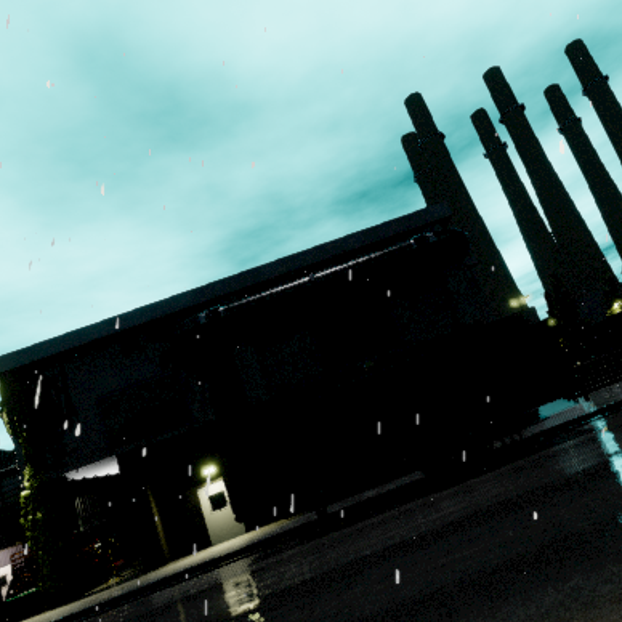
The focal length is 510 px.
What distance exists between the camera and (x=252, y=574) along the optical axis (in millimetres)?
13214

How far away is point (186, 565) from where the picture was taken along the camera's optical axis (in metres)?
18.8

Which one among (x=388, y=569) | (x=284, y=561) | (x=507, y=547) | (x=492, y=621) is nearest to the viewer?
(x=492, y=621)

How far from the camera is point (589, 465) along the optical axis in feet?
33.4

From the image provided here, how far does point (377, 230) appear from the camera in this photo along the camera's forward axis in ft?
76.3

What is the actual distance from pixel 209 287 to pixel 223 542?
35.6 feet

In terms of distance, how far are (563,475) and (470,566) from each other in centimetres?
451

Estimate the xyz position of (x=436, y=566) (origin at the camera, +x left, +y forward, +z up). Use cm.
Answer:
(-194, 758, -388)

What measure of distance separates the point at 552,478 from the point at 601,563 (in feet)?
18.1

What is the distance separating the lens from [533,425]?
2014cm

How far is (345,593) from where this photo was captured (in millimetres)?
8124

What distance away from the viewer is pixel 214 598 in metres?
12.1

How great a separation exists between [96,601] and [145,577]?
79.5 inches

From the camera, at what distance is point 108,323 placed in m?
23.7

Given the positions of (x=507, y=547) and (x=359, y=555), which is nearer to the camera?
(x=507, y=547)

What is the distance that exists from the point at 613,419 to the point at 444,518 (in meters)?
8.14

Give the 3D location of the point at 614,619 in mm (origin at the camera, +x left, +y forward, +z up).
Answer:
(-2591, 4081, -2622)

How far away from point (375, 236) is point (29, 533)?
19.2 m

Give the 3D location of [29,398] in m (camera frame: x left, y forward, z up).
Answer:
(12.04, 23.84, -3.82)

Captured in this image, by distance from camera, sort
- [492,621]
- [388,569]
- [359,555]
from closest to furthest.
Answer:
[492,621] < [388,569] < [359,555]

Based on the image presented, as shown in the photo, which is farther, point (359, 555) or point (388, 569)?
point (359, 555)

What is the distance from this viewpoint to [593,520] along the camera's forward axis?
674 cm
